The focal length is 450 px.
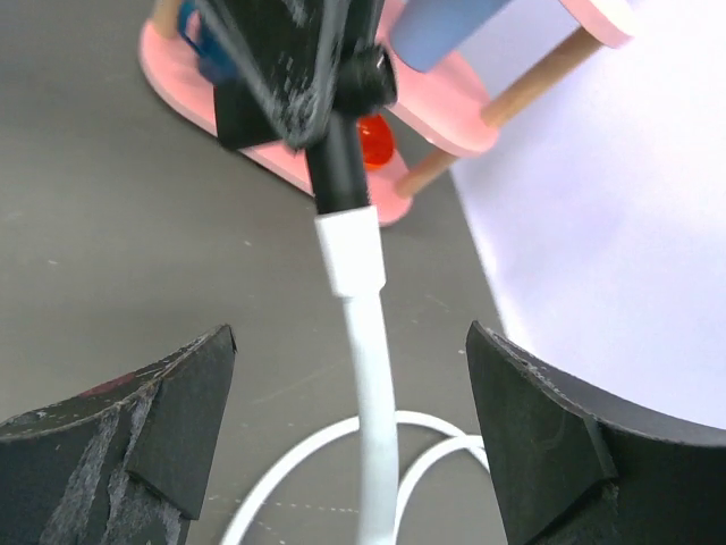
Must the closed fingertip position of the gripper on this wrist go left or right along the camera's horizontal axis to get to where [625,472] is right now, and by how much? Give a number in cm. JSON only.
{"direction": "right", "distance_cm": 3.9}

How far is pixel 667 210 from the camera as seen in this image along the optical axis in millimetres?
572

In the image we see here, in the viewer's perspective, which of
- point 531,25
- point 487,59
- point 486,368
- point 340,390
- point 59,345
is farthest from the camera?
point 487,59

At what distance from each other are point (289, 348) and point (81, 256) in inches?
8.45

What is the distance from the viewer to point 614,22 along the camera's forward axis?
36.1 cm

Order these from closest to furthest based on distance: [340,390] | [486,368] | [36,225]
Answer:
1. [486,368]
2. [36,225]
3. [340,390]

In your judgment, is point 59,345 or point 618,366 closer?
point 59,345

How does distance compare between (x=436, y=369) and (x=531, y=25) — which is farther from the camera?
(x=531, y=25)

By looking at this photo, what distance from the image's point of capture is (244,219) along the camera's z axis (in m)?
0.51

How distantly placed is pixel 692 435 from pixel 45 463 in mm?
91

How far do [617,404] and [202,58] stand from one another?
54.1 cm

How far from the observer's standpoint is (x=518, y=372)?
100 millimetres

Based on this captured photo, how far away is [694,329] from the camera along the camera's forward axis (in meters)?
0.55

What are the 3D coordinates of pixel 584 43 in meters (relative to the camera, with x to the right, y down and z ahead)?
(0.216, -0.226, 0.427)

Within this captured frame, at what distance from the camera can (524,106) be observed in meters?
0.50

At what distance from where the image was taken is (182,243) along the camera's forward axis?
45.3cm

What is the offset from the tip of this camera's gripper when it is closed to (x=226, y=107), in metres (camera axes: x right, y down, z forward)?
(-0.044, -0.079, 0.005)

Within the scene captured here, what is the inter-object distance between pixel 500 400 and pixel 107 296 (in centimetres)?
38.4

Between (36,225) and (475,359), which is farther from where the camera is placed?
(36,225)

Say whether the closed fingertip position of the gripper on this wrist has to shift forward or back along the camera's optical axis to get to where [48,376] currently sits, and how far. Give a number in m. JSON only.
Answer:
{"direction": "forward", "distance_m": 0.195}

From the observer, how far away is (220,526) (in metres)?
0.37

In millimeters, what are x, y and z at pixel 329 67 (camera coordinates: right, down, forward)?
(-10, -62, 132)

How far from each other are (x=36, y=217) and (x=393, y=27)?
15.29 inches

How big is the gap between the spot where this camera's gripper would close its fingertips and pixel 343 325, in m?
0.38

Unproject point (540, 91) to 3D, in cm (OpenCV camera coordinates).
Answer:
(19.3, -20.0, 47.9)

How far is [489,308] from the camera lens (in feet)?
2.35

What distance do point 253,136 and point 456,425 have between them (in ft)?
1.66
